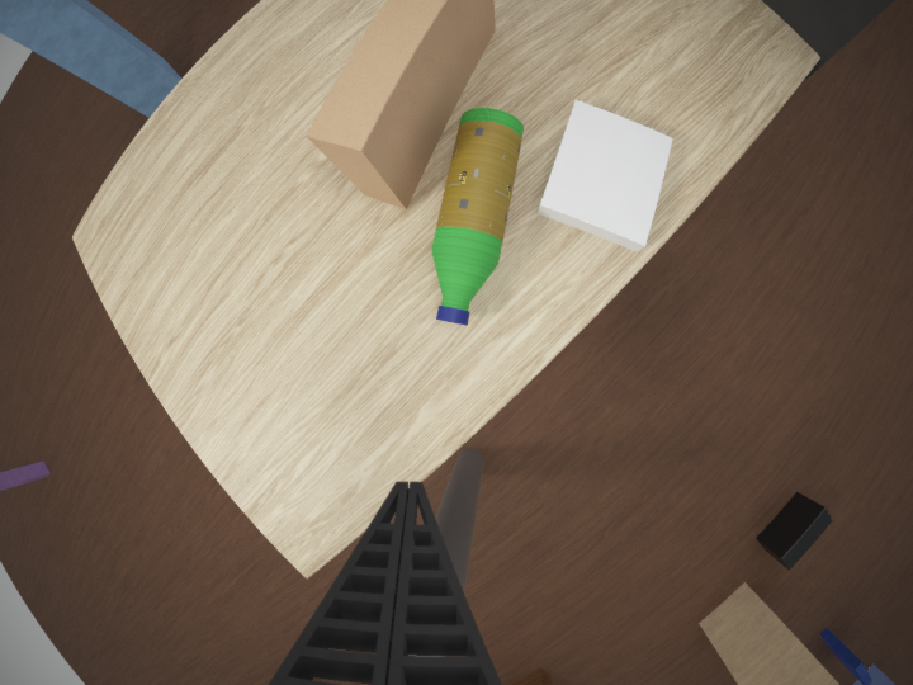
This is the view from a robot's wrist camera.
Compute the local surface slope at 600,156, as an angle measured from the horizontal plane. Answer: 0 degrees.
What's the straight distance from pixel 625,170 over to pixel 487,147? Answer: 142 mm.
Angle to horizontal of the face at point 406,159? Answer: 90 degrees.
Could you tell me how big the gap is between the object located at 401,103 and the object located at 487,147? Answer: 22 mm.
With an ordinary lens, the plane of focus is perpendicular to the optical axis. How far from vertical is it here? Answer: 84 degrees.
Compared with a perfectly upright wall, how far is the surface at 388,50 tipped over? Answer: 90 degrees.
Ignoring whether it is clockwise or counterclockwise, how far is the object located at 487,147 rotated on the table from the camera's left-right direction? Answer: 79 degrees.
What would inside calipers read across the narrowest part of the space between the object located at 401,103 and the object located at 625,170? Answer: 122 mm.
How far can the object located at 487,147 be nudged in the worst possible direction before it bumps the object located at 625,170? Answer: 28 mm.
